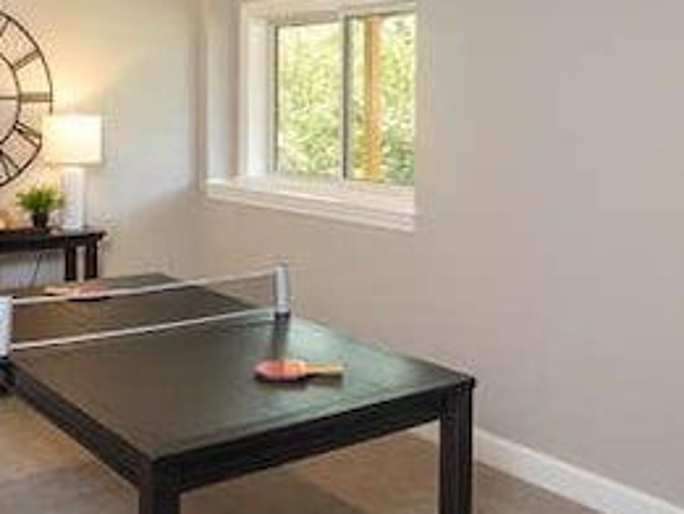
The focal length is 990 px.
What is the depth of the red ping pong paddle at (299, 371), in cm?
241.4
